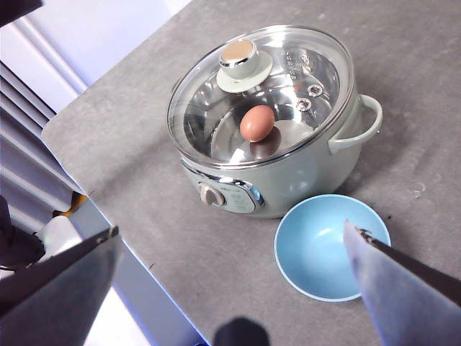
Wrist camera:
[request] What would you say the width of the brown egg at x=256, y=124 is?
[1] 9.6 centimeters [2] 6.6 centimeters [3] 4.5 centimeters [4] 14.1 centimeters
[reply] [3] 4.5 centimeters
